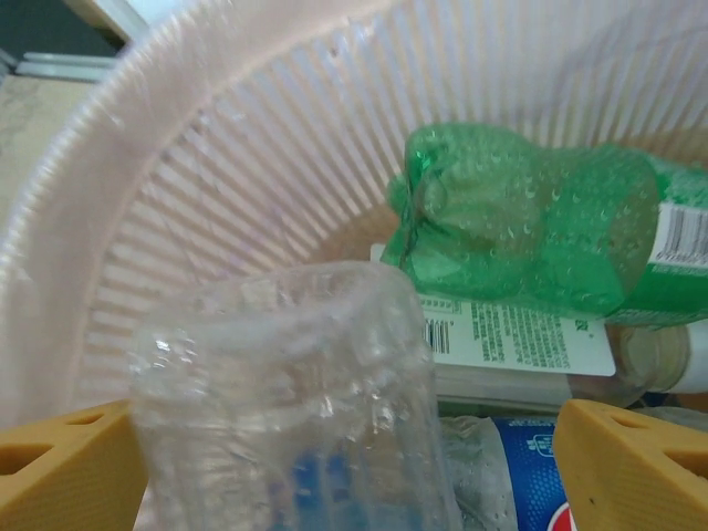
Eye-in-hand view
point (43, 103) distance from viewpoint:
64.5 centimetres.
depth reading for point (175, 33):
11.2 centimetres.
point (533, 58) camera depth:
17.7 centimetres.
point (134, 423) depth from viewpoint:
8.6 centimetres.
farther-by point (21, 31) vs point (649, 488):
63.1 centimetres.
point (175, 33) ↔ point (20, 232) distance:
6.2 centimetres.
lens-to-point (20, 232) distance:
9.6 centimetres.
